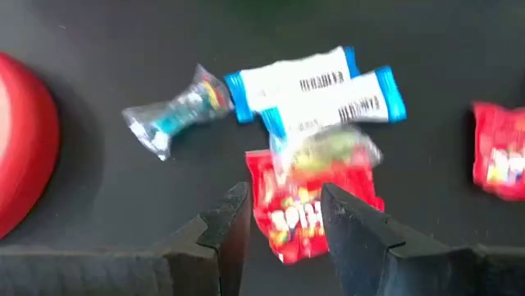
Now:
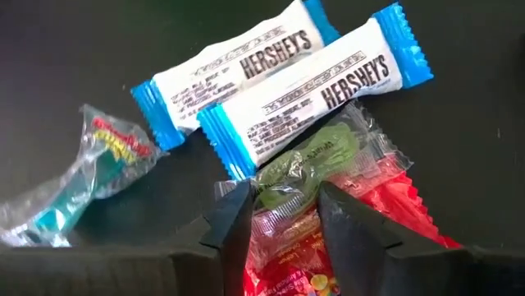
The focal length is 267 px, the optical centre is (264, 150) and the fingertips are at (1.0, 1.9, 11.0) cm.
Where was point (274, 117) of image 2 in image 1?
[309, 120]
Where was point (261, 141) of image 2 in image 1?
[297, 133]
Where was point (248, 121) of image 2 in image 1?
[292, 120]
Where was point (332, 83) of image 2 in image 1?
[346, 106]
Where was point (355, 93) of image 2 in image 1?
[358, 116]
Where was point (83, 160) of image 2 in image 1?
[187, 97]
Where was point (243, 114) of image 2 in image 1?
[291, 115]
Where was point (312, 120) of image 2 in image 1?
[330, 126]
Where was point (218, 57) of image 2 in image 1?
[286, 72]
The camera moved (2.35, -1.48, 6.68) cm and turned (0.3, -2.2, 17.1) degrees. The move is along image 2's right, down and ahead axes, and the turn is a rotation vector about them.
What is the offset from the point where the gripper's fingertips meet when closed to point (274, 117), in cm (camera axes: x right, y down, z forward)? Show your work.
Match in image 1: (309, 120)
Lens distortion: small
Without the rotation = (309, 120) rotated by (-0.3, 2.2, -17.1) degrees = (309, 108)
Shift in x = 309 - 274 = 35 px
Pixels from centre = 309 - 264 = 45 px
Depth = (focal length * move right - pixels from centre * move ahead) / shift = (267 * 2.35 - 45 * 6.68) / 35 = (627.45 - 300.6) / 35 = 326.85 / 35 = 9.3 cm
Right of the camera = (x - centre x) * depth / focal length = (274 - 264) * 9.3 / 267 = 0.3 cm
Down from the camera = (y - centre y) * depth / focal length = (117 - 150) * 9.3 / 267 = -1.1 cm
From the fingertips = (right, down, depth) - fingertips = (0.3, -1.1, 9.3) - (1.0, 1.9, 11.0) = (-0.7, -3.0, -1.7) cm
Is that point where the fingertips would close? no
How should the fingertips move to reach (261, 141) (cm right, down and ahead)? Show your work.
Match in image 1: (297, 133)
Lens distortion: small
Without the rotation = (297, 133) rotated by (-0.3, 2.2, -17.1) degrees = (301, 124)
Shift in x = 301 - 261 = 40 px
Pixels from centre = 301 - 264 = 37 px
Depth = (focal length * move right - pixels from centre * move ahead) / shift = (267 * 2.35 - 37 * 6.68) / 40 = (627.45 - 247.16) / 40 = 380.29 / 40 = 9.5 cm
Right of the camera = (x - centre x) * depth / focal length = (261 - 264) * 9.5 / 267 = -0.1 cm
Down from the camera = (y - centre y) * depth / focal length = (141 - 150) * 9.5 / 267 = -0.3 cm
From the fingertips = (right, down, depth) - fingertips = (-0.1, -0.3, 9.5) - (1.0, 1.9, 11.0) = (-1.1, -2.2, -1.5) cm
Is that point where the fingertips would close? no
